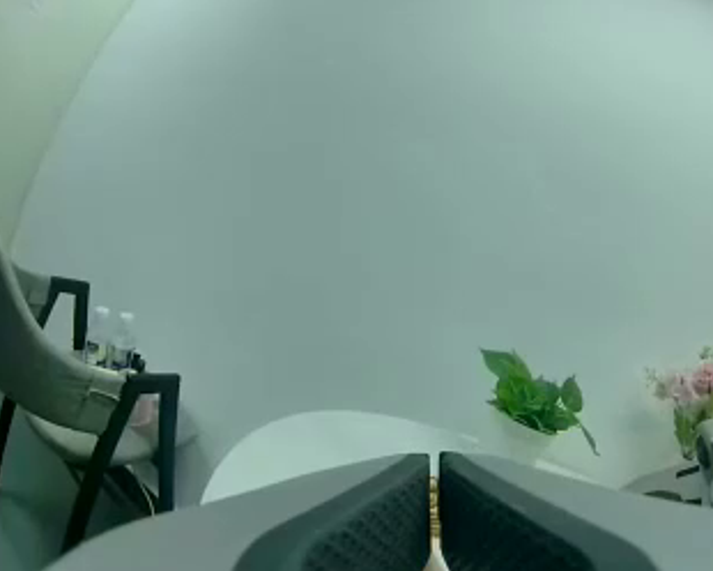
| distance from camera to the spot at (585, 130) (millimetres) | 638 |
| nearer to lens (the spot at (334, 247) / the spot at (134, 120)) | spot at (334, 247) |
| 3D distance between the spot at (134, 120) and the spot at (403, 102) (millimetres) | 1072 |
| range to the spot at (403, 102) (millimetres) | 808 |
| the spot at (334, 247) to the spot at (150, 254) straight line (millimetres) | 648 |
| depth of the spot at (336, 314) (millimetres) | 810 |
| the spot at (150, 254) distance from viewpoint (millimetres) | 1067 |
